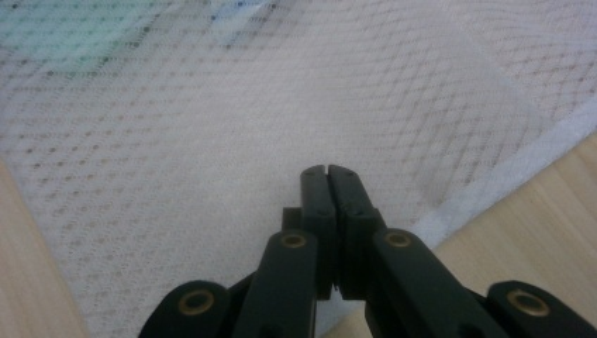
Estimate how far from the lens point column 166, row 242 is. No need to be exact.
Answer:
12 centimeters
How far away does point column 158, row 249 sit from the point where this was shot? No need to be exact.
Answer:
12 centimeters
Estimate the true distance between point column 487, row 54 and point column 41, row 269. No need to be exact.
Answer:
21 centimeters
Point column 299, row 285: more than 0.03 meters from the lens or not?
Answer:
yes
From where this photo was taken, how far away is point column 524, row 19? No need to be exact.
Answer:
15 centimeters
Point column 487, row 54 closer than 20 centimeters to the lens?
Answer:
yes
